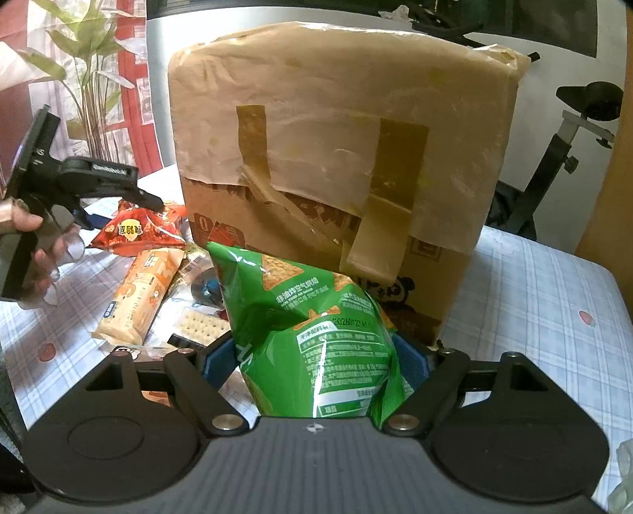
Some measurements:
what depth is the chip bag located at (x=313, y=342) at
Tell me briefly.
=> Maybe 9.9 cm.
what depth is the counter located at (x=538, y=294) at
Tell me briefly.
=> Maybe 28.2 cm.
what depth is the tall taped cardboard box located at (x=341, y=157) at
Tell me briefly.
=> Maybe 18.5 cm.
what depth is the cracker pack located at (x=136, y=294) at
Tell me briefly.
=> Maybe 23.7 cm.
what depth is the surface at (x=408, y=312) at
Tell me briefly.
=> Maybe 22.3 cm.
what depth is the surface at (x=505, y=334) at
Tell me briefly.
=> Maybe 23.9 cm.
